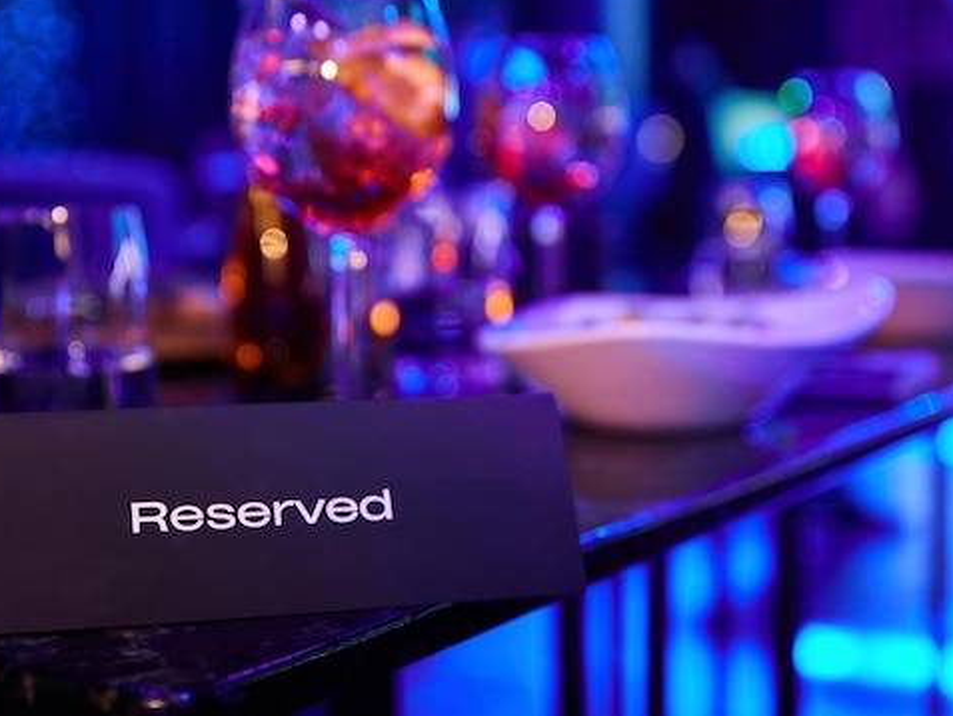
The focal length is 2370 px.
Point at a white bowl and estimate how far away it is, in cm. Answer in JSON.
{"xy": [684, 351], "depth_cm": 110.3}
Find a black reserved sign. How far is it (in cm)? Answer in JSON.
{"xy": [238, 515], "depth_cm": 83.7}
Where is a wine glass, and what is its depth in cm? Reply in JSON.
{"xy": [342, 117], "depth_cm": 105.6}
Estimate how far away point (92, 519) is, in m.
0.82
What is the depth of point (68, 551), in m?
0.82
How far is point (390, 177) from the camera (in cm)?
106.6
